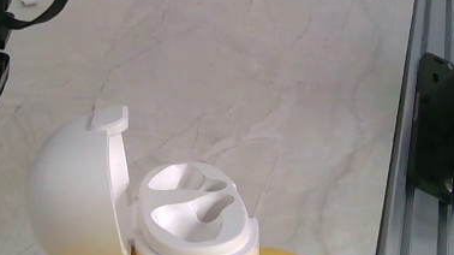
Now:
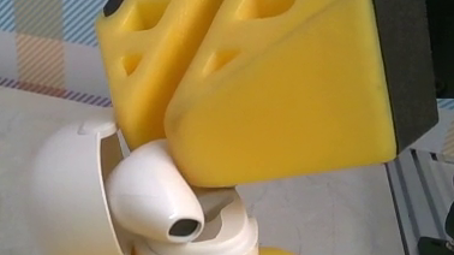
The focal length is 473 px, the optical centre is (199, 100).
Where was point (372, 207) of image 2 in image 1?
[389, 19]
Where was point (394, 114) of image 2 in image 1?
moved
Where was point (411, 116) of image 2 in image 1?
moved
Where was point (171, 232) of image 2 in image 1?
moved
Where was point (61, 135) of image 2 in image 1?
moved
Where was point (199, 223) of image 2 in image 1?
moved
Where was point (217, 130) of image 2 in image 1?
out of view
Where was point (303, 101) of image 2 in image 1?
out of view
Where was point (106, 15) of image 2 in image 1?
moved
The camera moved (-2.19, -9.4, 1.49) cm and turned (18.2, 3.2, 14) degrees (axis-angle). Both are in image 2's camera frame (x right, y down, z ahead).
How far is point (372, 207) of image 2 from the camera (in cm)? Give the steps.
In image 1: (389, 19)
Lens distortion: small
Corrected for the turn = (389, 19) rotated by (-18.2, -3.2, -14) degrees = (350, 130)
Shift in y = 130 − 207 = -77 px
Pixels from centre = 130 − 100 = 30 px
Depth = (focal length × move down − pixels from centre × move ahead) / shift = (473 × (-9.4) − 30 × 1.49) / (-77) = (-4446.2 − 44.7) / (-77) = -4490.9 / (-77) = 58.3 cm
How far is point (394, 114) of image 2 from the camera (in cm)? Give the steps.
In image 1: it moved, so can't triangulate
Depth by eye ≈ 7.7 cm
